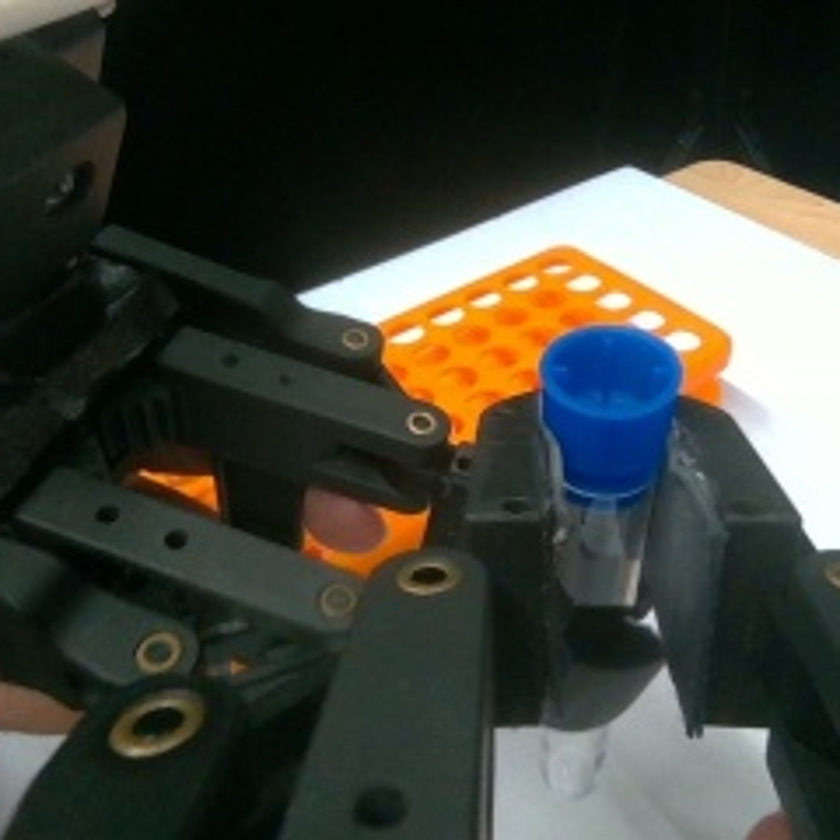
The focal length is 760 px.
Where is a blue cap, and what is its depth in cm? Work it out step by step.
Position in the image: (610, 365)
Opposite edges: (610, 327), (610, 495)
Apparent size = 495 - 327 = 168 px
Real size: about 1.8 cm
Depth = focal length * real size / apparent size = 760 * 1.8 / 168 = 8.1 cm
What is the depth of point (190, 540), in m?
0.102
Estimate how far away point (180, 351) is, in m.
0.126
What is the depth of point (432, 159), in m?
1.196
